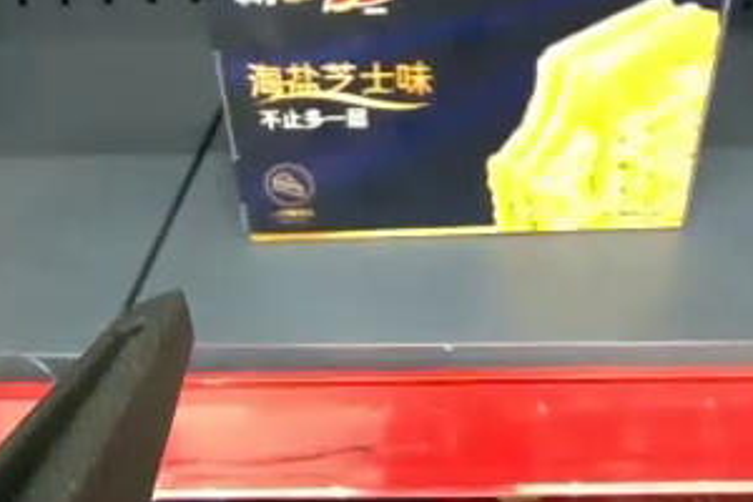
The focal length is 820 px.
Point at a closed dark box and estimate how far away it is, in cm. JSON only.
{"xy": [463, 69], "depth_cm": 29.9}
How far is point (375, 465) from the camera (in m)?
0.27
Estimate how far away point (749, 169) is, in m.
0.37
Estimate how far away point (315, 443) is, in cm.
26.7
